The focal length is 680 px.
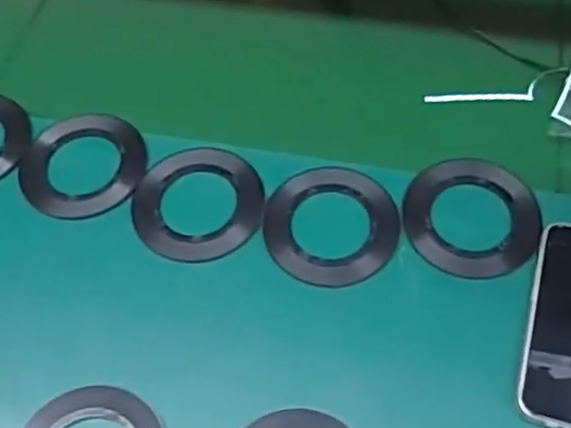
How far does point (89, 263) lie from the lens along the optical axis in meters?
0.505

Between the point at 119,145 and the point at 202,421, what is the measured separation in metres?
0.237

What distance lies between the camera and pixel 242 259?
50.5 cm

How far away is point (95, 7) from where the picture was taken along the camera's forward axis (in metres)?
0.661

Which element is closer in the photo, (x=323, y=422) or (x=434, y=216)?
(x=323, y=422)

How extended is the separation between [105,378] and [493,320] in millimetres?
266

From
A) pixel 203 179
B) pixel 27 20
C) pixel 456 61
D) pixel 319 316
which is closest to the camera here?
pixel 319 316

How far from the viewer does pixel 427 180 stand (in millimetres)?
525

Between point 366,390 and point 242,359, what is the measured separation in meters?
0.088

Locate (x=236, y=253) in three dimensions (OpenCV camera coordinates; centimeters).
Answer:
(-3.6, 3.0, 50.7)

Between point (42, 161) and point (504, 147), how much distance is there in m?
0.379

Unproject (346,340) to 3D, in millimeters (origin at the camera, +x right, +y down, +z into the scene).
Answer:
(43, 89, 476)

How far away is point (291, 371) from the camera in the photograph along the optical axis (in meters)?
0.470

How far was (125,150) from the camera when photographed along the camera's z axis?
56.0cm

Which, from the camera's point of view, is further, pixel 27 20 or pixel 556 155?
pixel 27 20

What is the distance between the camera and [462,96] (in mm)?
584

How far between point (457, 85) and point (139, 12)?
1.005ft

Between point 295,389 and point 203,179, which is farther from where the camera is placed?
point 203,179

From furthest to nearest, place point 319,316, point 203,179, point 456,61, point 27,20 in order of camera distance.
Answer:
1. point 27,20
2. point 456,61
3. point 203,179
4. point 319,316

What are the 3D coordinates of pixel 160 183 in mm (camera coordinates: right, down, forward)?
(-98, -24, 535)

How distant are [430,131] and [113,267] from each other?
0.285 metres

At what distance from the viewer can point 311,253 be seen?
50.2cm

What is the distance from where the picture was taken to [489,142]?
1.865ft
